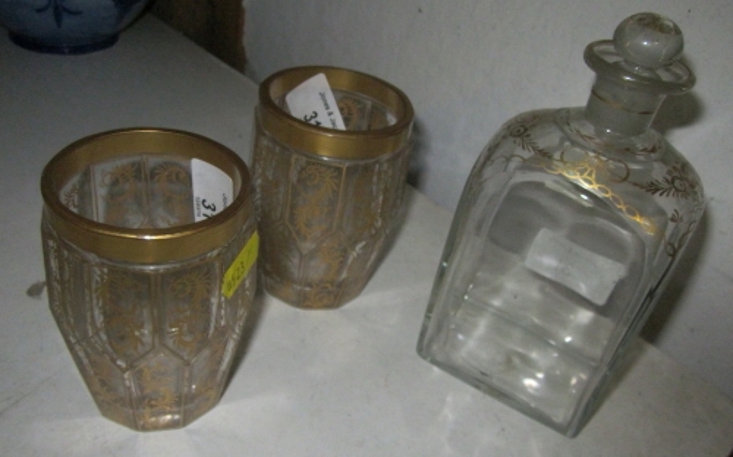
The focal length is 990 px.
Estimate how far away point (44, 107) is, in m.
0.60
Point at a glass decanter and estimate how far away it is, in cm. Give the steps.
Location: (568, 236)
Opposite edges: (494, 394), (667, 19)
Size in the image = √((667 − 494)² + (394 − 19)²) = 413 px
Actual size ≈ 19.8 cm
Depth = focal length × actual size ÷ size in the image = 990 × 19.8 ÷ 413 = 47.5 cm
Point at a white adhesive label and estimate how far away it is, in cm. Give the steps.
Location: (573, 267)
Opposite edges: (531, 246), (614, 286)
Size in the image = √((614 − 531)² + (286 − 246)²) = 92 px
Actual size ≈ 4.5 cm
Depth = focal length × actual size ÷ size in the image = 990 × 4.5 ÷ 92 = 48.4 cm
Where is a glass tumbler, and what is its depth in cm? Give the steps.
Location: (150, 270)
Opposite edges: (141, 129), (161, 428)
Size in the image = √((161 − 141)² + (428 − 129)²) = 300 px
Actual size ≈ 12.1 cm
Depth = focal length × actual size ÷ size in the image = 990 × 12.1 ÷ 300 = 39.9 cm
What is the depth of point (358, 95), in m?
0.51
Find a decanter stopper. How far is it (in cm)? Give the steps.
Location: (635, 73)
Opposite edges: (604, 129), (666, 18)
Size in the image = √((666 − 604)² + (129 − 18)²) = 127 px
Actual size ≈ 5.2 cm
Depth = focal length × actual size ÷ size in the image = 990 × 5.2 ÷ 127 = 40.5 cm
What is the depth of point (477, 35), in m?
0.53
